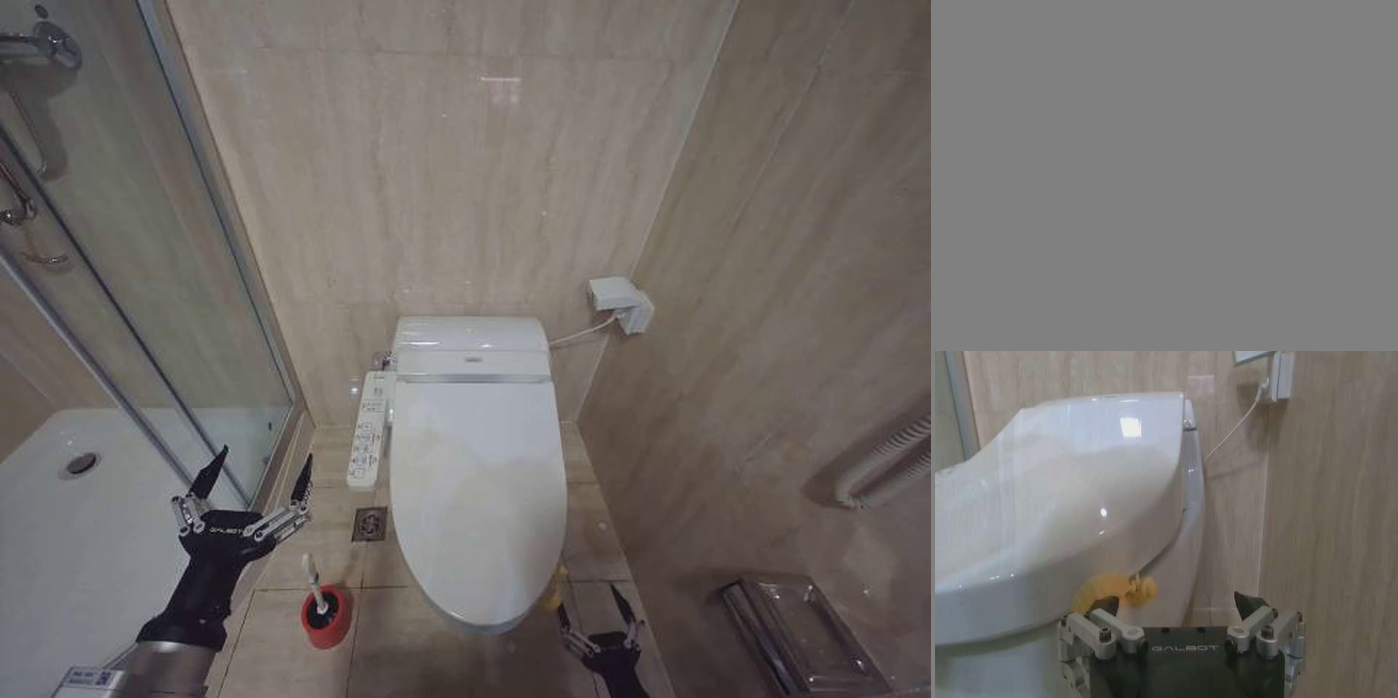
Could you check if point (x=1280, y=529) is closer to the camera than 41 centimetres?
no
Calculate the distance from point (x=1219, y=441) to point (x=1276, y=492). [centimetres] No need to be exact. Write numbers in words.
twenty-three centimetres
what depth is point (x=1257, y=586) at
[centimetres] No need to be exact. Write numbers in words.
eighty-six centimetres
